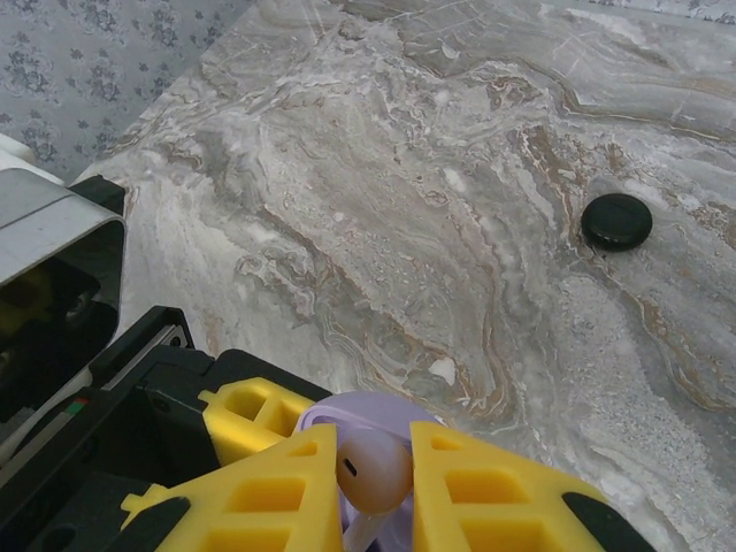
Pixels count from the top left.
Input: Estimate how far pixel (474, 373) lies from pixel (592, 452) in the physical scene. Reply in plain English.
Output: Close to 3.6 inches.
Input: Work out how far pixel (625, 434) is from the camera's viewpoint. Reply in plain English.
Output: Around 11.5 inches.
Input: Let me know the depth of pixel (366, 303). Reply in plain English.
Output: Estimated at 15.1 inches.
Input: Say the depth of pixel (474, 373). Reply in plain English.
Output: Maybe 13.2 inches.
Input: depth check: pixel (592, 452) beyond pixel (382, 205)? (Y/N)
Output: N
